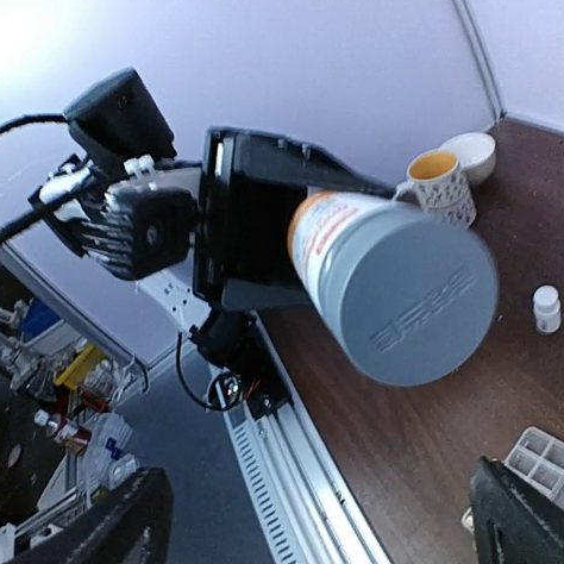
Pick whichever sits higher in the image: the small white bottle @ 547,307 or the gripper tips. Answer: the small white bottle @ 547,307
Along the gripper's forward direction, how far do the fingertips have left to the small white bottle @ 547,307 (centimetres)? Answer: roughly 30.3 cm
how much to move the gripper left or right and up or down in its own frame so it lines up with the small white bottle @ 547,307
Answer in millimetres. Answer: right by 269 mm, down by 113 mm
